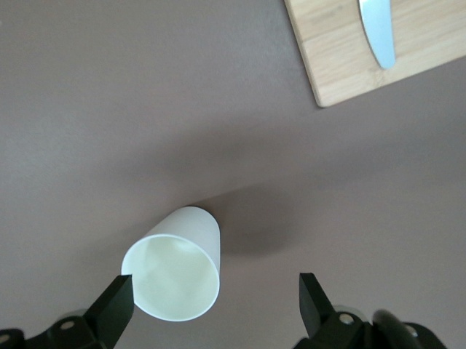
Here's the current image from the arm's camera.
Prompt: If I wanted my jaws lined up with the wooden cutting board near (408,65), how far would I slide sideways in mm?
Response: right by 150

Prompt: Does the TCP fall short of the wooden cutting board near (408,65) after 160mm along its heading? True or false?
Response: false

